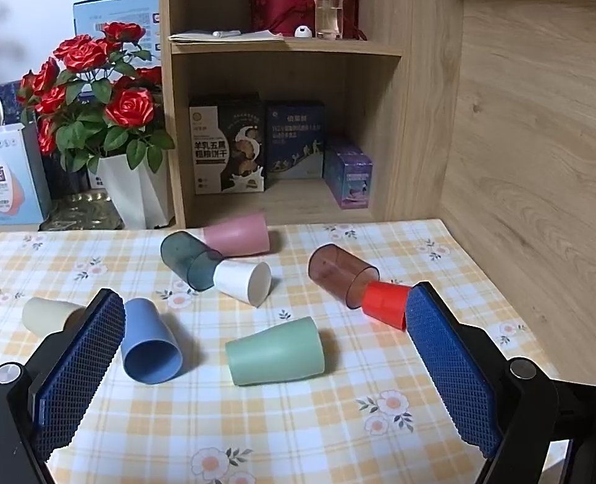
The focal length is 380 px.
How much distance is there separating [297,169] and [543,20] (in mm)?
711

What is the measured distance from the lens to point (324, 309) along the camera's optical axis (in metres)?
0.554

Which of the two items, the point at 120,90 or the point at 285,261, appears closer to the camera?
the point at 120,90

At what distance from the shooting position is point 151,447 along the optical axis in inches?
13.54

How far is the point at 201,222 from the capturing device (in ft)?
2.624

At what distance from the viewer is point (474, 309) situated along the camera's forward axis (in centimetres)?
55.5

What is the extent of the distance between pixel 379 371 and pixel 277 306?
18.2 centimetres

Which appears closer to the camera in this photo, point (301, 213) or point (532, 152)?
point (532, 152)

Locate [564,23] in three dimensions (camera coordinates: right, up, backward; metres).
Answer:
(0.370, 0.272, -0.355)

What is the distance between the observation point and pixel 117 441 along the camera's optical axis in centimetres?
34.1

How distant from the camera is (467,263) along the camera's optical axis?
0.663 metres

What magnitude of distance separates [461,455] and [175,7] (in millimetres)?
783

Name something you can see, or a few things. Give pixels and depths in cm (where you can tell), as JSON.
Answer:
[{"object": "white cup", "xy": [245, 281], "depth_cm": 52.1}, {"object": "red cup", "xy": [384, 304], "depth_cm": 50.8}, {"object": "dark see-through cup", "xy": [189, 259]}, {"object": "brown see-through cup", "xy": [341, 273]}, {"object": "pink cup", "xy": [239, 234], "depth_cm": 62.8}, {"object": "green cup", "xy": [276, 358], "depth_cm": 40.9}]

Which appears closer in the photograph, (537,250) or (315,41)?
(537,250)

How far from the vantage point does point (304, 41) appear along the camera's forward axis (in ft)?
1.861

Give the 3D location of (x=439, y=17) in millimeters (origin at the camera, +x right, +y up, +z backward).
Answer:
(272, 399, -578)

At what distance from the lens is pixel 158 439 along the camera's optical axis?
355mm

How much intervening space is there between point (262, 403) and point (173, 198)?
0.428 meters
